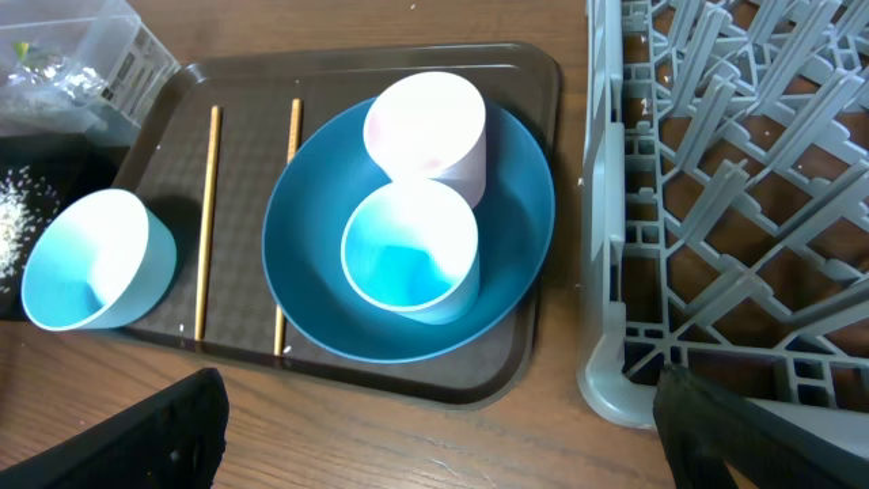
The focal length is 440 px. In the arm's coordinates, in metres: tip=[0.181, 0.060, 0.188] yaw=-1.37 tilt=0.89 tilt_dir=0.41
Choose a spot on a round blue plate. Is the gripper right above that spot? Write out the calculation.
Round blue plate: pixel (333, 175)
Spot straight below the gripper: (511, 432)
Error right in the picture ≈ -0.123 m
Error up in the picture ≈ 0.185 m
Picture right, in the arm's axes = (cos(yaw), sin(yaw)) = (cos(-1.37), sin(-1.37)) = (0.199, -0.980)
Picture up, in the arm's axes = (-sin(yaw), cos(yaw)) = (0.980, 0.199)
Move = error right × picture right + error up × picture up = -0.123 × (0.199, -0.980) + 0.185 × (0.980, 0.199) = (0.157, 0.157) m
Target = tip + move = (0.181, 0.060) + (0.157, 0.157) = (0.338, 0.217) m
Distance to move = √(0.157² + 0.157²) = 0.222 m
Lined up (within 0.02 m)? 0.222 ≥ 0.02, so no
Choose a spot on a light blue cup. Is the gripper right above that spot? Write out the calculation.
Light blue cup: pixel (101, 264)
Spot straight below the gripper: (511, 432)
Error right in the picture ≈ -0.355 m
Error up in the picture ≈ 0.138 m
Picture right, in the arm's axes = (cos(yaw), sin(yaw)) = (cos(-1.37), sin(-1.37)) = (0.199, -0.980)
Picture up, in the arm's axes = (-sin(yaw), cos(yaw)) = (0.980, 0.199)
Move = error right × picture right + error up × picture up = -0.355 × (0.199, -0.980) + 0.138 × (0.980, 0.199) = (0.065, 0.375) m
Target = tip + move = (0.181, 0.060) + (0.065, 0.375) = (0.246, 0.435) m
Distance to move = √(0.065² + 0.375²) = 0.381 m
Lined up (within 0.02 m)? 0.381 ≥ 0.02, so no
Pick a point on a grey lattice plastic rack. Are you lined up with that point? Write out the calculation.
Grey lattice plastic rack: pixel (752, 74)
Spot straight below the gripper: (511, 432)
Error right in the picture ≈ 0.184 m
Error up in the picture ≈ 0.226 m
Picture right, in the arm's axes = (cos(yaw), sin(yaw)) = (cos(-1.37), sin(-1.37)) = (0.199, -0.980)
Picture up, in the arm's axes = (-sin(yaw), cos(yaw)) = (0.980, 0.199)
Move = error right × picture right + error up × picture up = 0.184 × (0.199, -0.980) + 0.226 × (0.980, 0.199) = (0.258, -0.135) m
Target = tip + move = (0.181, 0.060) + (0.258, -0.135) = (0.439, -0.075) m
Distance to move = √(0.258² + (-0.135)²) = 0.291 m
Lined up (within 0.02 m)? 0.291 ≥ 0.02, so no
